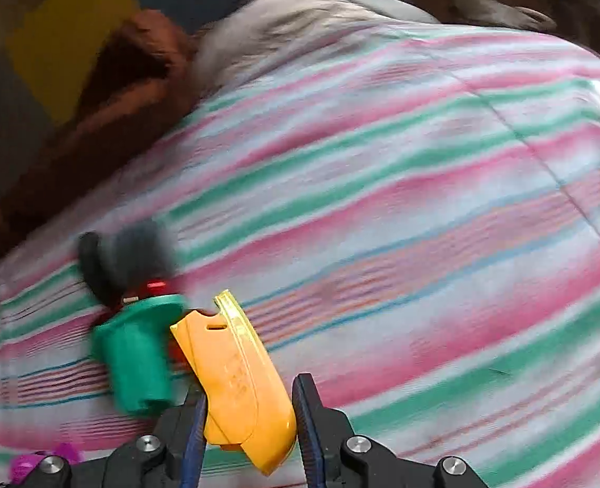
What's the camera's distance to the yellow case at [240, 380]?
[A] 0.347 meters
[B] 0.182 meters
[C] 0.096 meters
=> C
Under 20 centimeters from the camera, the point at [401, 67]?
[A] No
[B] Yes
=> A
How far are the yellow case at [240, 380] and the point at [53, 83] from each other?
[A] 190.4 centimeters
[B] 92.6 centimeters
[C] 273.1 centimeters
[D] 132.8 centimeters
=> B
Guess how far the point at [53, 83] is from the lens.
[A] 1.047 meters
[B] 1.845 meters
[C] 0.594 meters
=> C
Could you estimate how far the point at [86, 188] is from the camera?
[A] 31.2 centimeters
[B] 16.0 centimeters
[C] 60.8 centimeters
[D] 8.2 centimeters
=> A
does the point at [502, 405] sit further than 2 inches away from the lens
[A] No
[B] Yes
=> B
